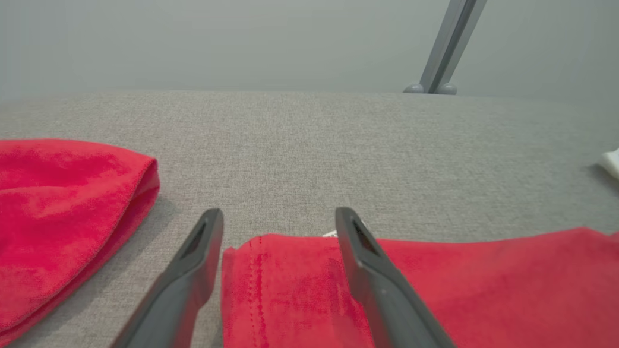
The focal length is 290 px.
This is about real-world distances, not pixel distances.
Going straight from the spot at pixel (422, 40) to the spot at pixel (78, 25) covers 59.1 cm.
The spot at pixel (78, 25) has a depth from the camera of 46.1 cm.
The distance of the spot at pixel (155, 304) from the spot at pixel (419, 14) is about 58.4 cm.
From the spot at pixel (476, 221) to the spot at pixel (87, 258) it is 20.8 cm.
